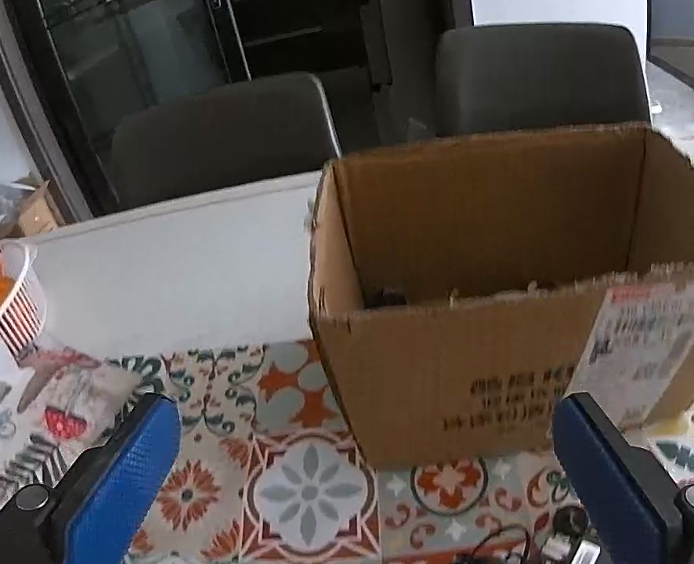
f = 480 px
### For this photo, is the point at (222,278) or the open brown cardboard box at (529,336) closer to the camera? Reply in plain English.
The closer one is the open brown cardboard box at (529,336).

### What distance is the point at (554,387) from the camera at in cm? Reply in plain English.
Roughly 23.8 cm.

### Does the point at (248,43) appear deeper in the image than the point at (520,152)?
yes

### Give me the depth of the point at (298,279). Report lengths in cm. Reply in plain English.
47.5 cm or so.

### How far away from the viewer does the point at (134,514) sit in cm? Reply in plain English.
Approximately 8.4 cm.

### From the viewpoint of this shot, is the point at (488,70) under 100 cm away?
yes

